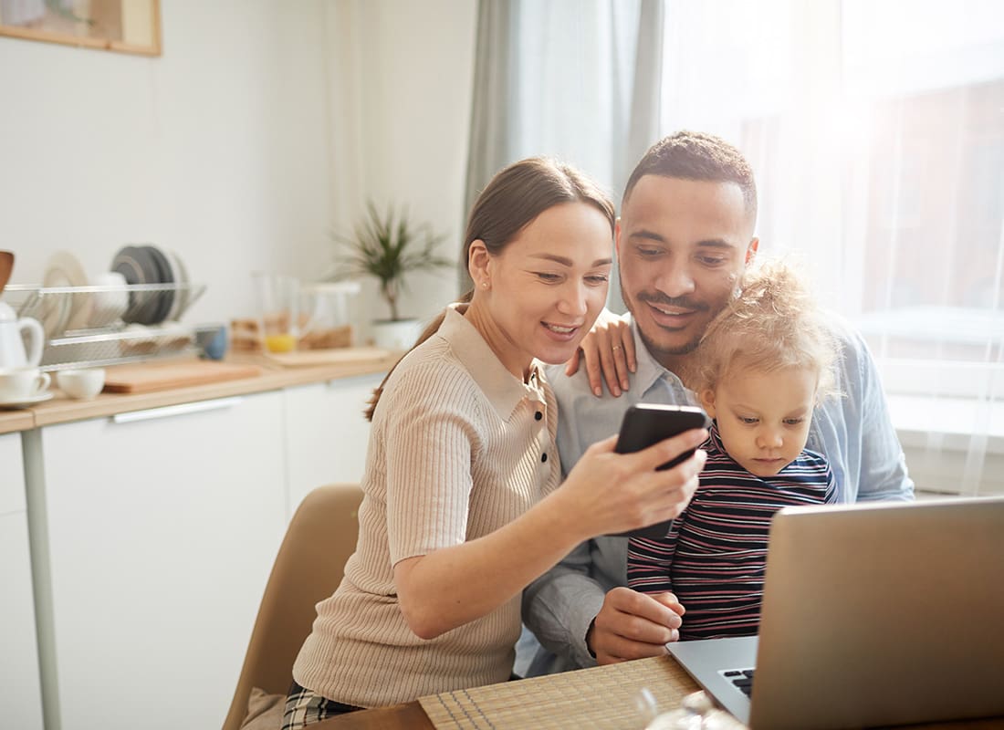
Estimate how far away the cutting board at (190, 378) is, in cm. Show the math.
Edges: (104, 381), (259, 369)
Actual size ≈ 39.1 cm
Apparent size = sqrt((259 - 104)^2 + (381 - 369)^2) = 155 px
Focal length ≈ 860 px
Depth = focal length * actual size / apparent size = 860 * 39.1 / 155 = 216.9 cm
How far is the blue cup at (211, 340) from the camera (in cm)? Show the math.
Edges: (211, 325), (212, 360)
Actual size ≈ 10.0 cm
Apparent size = sqrt((212 - 211)^2 + (360 - 325)^2) = 35 px
Depth = focal length * actual size / apparent size = 860 * 10.0 / 35 = 245.7 cm
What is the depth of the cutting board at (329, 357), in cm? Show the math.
Edges: (270, 361), (392, 353)
Actual size ≈ 36.3 cm
Apparent size = sqrt((392 - 270)^2 + (361 - 353)^2) = 122 px
Depth = focal length * actual size / apparent size = 860 * 36.3 / 122 = 255.9 cm
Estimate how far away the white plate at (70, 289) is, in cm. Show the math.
Edges: (60, 251), (64, 334)
Actual size ≈ 20.8 cm
Apparent size = sqrt((64 - 60)^2 + (334 - 251)^2) = 83 px
Depth = focal length * actual size / apparent size = 860 * 20.8 / 83 = 215.5 cm
